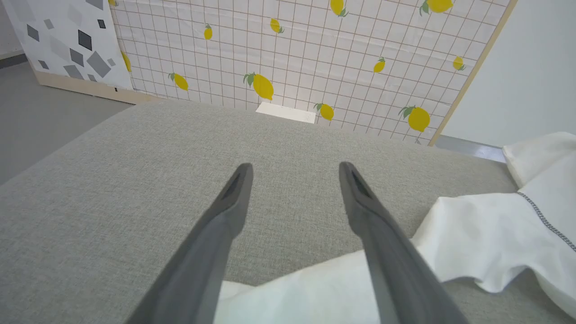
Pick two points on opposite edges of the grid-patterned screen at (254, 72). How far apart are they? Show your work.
True size ≈ 127.7 cm
Edges: (131, 72), (471, 72)
Size in the image = 471 − 131 = 340 px
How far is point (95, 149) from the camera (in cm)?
25.7
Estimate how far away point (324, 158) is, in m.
0.28
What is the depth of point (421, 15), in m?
0.64
